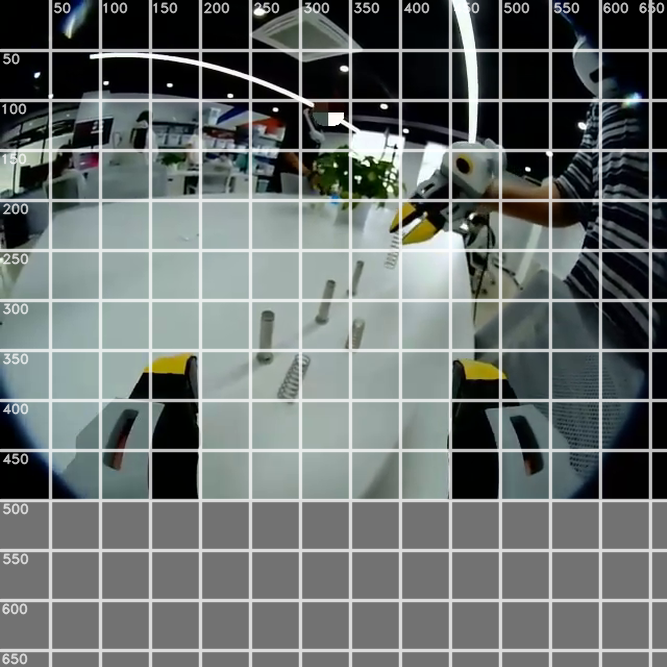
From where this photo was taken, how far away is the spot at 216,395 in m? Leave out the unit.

0.14

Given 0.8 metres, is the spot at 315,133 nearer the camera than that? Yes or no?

no

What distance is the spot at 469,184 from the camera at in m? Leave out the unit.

0.24

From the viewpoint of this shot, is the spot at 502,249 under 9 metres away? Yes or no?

yes

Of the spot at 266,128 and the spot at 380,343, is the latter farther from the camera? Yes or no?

no

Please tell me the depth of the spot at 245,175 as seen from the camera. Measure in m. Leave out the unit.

2.90

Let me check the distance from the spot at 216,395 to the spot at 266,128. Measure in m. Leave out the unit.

5.66

